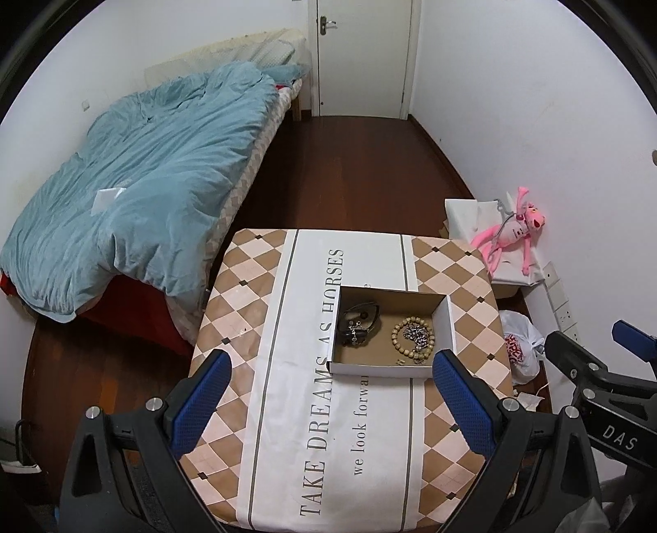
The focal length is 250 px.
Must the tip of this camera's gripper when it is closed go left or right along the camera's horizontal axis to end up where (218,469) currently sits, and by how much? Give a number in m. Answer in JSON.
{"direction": "left", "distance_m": 0.170}

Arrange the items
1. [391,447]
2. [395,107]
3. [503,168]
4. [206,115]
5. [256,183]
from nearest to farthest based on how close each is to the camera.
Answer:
[391,447] < [206,115] < [503,168] < [256,183] < [395,107]

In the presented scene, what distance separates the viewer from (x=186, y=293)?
1.410 ft

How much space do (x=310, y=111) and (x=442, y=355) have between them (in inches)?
100.00

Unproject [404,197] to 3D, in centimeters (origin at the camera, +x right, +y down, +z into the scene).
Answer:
(43.1, -46.9, 134.7)

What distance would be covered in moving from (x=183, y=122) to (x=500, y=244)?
1402mm

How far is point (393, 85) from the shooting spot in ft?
5.80

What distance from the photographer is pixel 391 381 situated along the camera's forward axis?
365 millimetres

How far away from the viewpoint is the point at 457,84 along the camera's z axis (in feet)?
3.51

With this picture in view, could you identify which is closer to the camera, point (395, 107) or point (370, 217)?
point (370, 217)

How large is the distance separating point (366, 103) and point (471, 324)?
2.33 metres

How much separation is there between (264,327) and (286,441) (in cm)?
19.4

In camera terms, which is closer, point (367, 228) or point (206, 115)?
point (206, 115)

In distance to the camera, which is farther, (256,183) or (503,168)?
(256,183)

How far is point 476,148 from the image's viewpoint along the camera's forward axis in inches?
42.88

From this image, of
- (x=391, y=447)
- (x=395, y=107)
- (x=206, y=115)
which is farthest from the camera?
(x=395, y=107)

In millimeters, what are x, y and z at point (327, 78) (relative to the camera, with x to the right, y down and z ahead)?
(-14, -1796, 1727)

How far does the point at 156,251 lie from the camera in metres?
0.38

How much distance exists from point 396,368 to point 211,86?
1.87 m

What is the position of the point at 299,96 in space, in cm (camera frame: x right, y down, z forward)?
(-27.1, -163.8, 181.4)

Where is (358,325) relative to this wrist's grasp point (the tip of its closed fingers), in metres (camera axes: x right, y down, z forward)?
(0.048, 0.044, 0.285)

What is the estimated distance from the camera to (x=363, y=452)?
11.89 inches

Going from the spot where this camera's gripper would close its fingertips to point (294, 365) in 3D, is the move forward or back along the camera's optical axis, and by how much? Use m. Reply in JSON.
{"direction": "forward", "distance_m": 0.250}

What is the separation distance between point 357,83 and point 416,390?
2416mm

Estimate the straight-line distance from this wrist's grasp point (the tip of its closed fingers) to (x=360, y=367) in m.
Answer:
0.21

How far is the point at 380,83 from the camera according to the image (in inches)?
69.09

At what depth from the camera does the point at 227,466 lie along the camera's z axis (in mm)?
280
